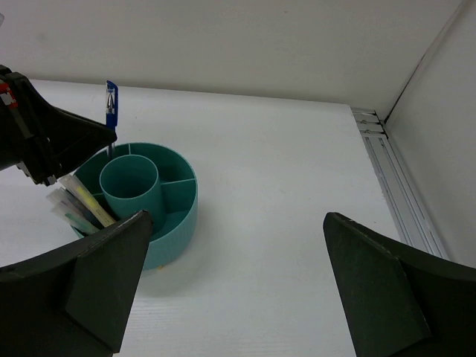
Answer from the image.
Prompt: Robot self-check: advance 10 centimeters in gripper direction; still short of the blue pen at column 110, row 103? Answer in JSON.
Response: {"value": true}

Prompt: Where is the blue pen at column 110, row 103 left-right relative to the gripper fingers, and how far, in cm? Answer in JSON. Positive means right.
Response: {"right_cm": -14.3}

